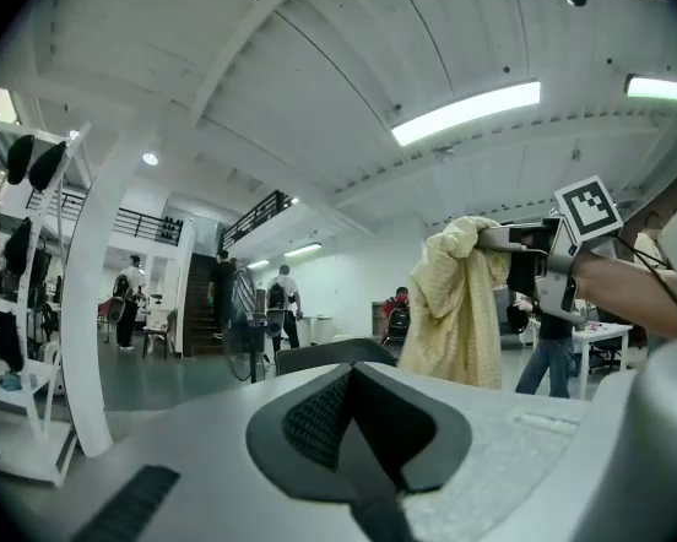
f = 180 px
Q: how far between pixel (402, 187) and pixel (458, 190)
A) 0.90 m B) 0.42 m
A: A
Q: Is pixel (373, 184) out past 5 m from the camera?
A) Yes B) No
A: B
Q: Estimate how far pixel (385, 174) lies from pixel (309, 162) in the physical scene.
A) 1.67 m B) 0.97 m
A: B
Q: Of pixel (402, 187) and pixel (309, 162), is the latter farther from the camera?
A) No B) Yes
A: A
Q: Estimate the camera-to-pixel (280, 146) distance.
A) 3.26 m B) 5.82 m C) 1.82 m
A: C
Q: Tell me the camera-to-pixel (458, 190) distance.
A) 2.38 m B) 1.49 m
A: A
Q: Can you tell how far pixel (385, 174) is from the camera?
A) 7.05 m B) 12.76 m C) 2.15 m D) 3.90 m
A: C
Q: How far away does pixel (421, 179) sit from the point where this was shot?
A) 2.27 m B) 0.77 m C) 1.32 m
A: A
